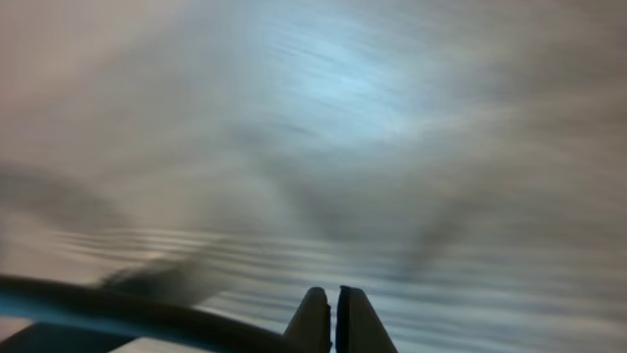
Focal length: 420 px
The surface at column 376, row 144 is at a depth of 162 mm.
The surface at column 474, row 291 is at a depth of 147 mm.
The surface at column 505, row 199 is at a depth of 135 mm.
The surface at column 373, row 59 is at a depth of 157 mm.
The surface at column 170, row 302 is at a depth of 274 mm.
